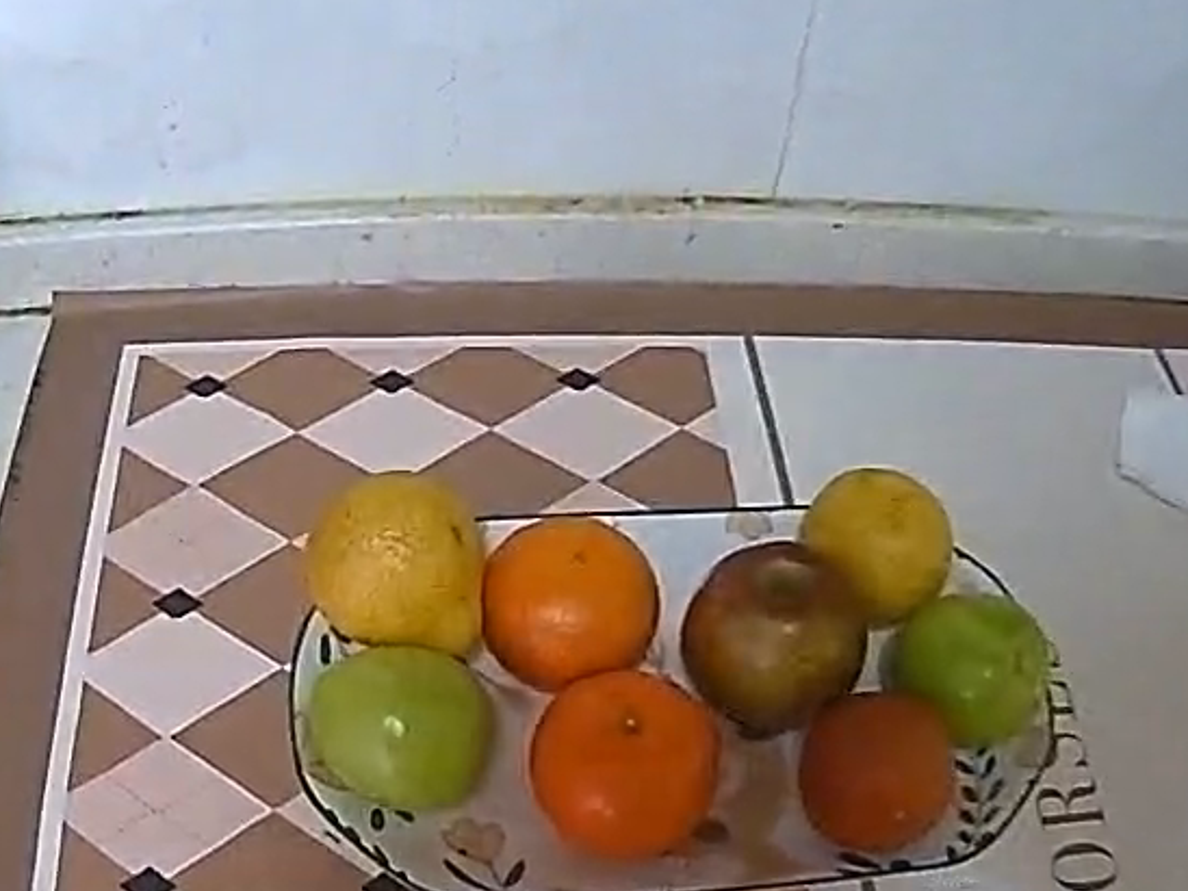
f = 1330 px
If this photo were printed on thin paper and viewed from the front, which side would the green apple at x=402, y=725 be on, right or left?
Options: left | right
left
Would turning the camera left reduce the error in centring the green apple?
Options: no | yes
yes
